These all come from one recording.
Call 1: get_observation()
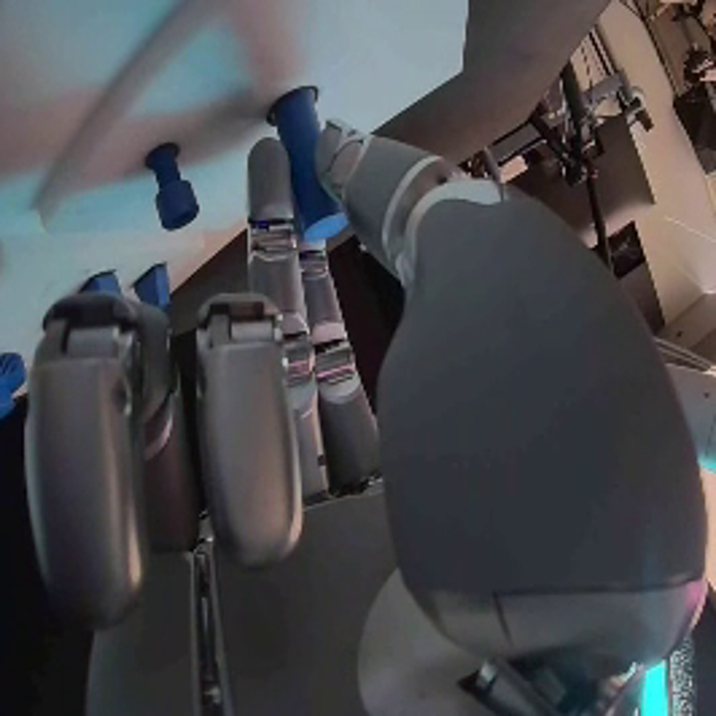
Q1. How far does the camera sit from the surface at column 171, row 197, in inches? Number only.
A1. 3.9

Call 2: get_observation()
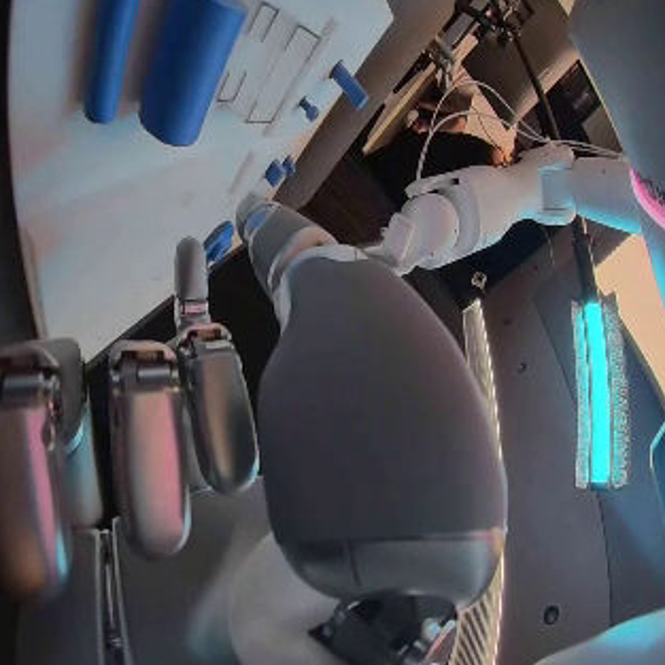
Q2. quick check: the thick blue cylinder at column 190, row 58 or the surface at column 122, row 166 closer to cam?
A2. thick blue cylinder at column 190, row 58

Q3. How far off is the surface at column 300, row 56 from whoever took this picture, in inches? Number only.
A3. 6.1

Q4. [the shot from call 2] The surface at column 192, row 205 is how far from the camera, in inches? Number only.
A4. 8.8

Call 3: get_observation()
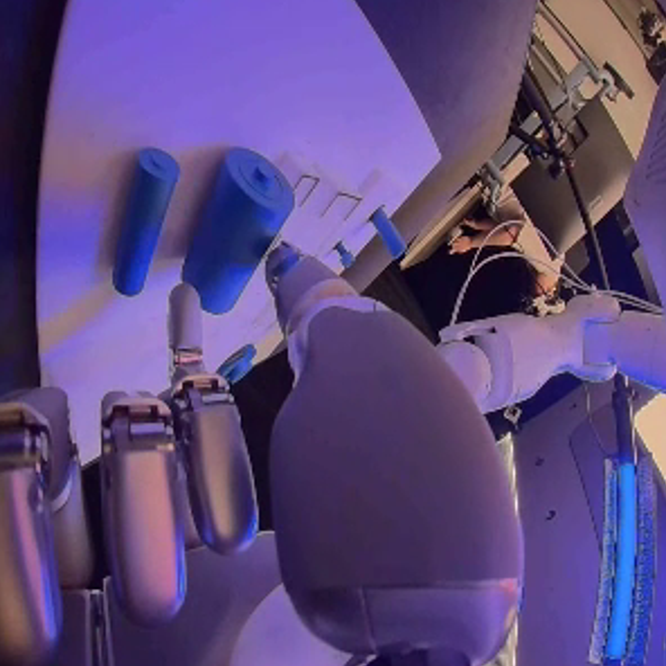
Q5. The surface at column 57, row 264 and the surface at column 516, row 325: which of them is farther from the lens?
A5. surface at column 516, row 325

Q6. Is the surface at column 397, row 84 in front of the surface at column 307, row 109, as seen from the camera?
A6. No

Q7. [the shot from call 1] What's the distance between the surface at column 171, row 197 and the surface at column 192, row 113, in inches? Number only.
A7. 0.8

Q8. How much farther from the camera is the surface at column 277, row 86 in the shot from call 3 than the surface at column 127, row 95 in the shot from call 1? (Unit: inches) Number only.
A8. 1.3

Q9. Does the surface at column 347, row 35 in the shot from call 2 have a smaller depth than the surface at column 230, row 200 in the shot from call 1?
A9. No

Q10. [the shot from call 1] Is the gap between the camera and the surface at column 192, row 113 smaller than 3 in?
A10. No

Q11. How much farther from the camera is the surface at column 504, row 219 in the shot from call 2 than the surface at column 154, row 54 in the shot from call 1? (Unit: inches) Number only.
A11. 13.6

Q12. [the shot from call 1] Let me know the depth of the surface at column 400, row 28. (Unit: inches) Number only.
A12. 4.5

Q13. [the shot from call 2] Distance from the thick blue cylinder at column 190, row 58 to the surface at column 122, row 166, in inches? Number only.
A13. 2.8

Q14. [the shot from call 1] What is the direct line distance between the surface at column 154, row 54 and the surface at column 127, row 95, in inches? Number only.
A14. 0.5

